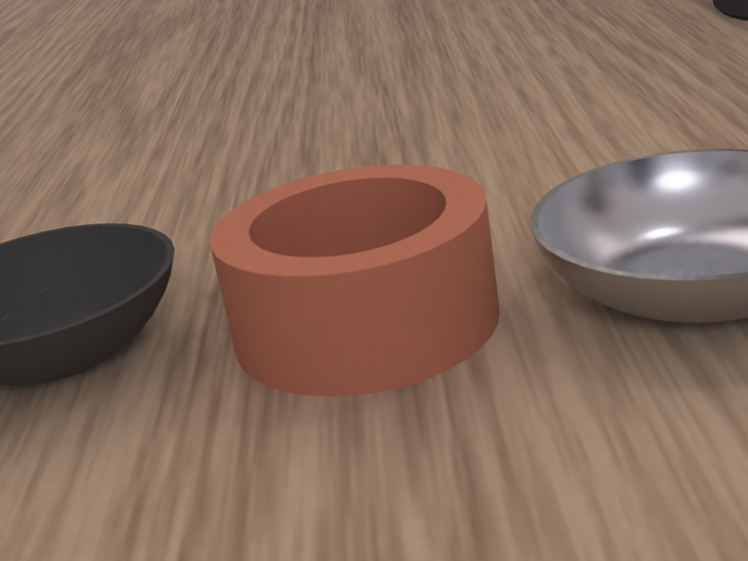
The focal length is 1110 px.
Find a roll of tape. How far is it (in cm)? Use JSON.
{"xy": [361, 296], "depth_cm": 37.8}
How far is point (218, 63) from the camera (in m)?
0.901
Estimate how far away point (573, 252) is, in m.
0.442
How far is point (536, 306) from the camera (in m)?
0.435
